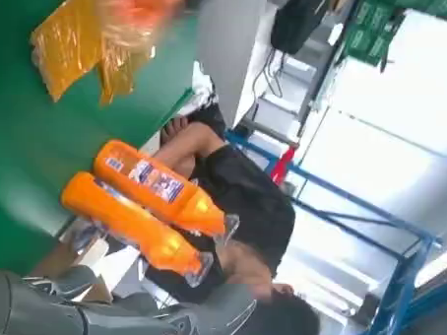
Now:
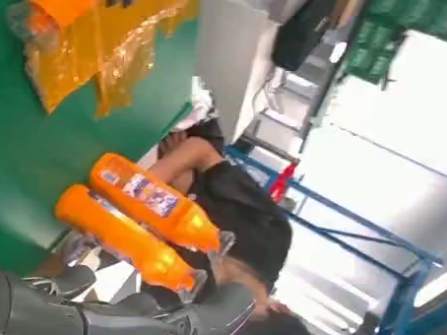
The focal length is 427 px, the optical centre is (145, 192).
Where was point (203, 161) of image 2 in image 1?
[205, 145]
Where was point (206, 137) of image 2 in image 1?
[207, 122]
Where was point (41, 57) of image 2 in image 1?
[47, 44]
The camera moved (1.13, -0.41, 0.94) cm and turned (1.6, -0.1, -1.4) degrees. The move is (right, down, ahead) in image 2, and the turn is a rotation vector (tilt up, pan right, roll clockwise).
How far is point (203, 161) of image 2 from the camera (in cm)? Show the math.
Same point in image 1: (205, 145)
Lens distortion: small
Without the rotation = (205, 145) rotated by (-1.6, 0.1, 1.4) degrees = (207, 159)
Parallax in x = 207 − 203 = 4 px, too small to triangulate
Depth by eye ≈ 118.8 cm
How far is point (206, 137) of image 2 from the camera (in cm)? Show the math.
Same point in image 1: (207, 122)
Lens distortion: small
Without the rotation = (207, 122) rotated by (-1.6, 0.1, 1.4) degrees = (209, 136)
Parallax in x = 209 − 206 = 3 px, too small to triangulate
Depth by eye ≈ 129.1 cm
